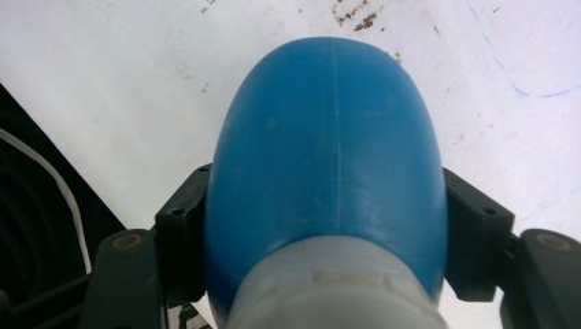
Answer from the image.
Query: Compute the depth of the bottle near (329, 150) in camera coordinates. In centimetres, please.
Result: 7.0 centimetres.
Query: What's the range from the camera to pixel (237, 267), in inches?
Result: 2.7 inches.
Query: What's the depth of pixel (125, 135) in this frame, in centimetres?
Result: 22.0 centimetres.
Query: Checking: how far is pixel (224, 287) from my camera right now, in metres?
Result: 0.072 metres.
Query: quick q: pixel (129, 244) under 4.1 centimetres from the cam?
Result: Nope.
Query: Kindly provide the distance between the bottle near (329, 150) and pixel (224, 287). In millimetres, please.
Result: 42 millimetres.
